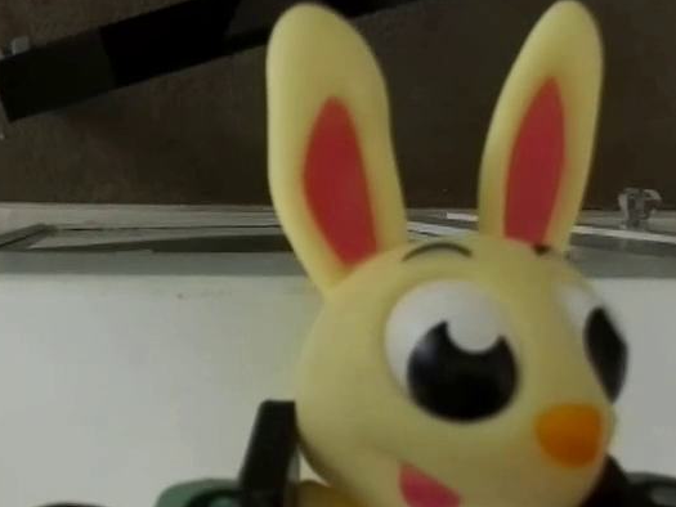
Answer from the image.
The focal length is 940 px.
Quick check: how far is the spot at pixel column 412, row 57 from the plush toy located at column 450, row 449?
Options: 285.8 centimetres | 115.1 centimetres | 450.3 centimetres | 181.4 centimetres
115.1 centimetres
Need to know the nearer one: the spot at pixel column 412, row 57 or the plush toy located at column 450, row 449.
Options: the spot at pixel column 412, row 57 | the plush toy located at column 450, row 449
the plush toy located at column 450, row 449
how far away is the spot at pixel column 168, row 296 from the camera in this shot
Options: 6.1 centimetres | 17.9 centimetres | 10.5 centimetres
17.9 centimetres
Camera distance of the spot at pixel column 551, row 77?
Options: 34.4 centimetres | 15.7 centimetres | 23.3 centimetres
15.7 centimetres
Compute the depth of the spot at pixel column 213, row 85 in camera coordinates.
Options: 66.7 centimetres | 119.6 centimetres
119.6 centimetres
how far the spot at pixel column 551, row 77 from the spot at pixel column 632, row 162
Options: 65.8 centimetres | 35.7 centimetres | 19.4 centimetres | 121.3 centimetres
121.3 centimetres
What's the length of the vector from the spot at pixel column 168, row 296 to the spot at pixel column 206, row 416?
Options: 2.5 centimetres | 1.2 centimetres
2.5 centimetres
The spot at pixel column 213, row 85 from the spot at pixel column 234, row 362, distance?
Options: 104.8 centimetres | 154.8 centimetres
104.8 centimetres
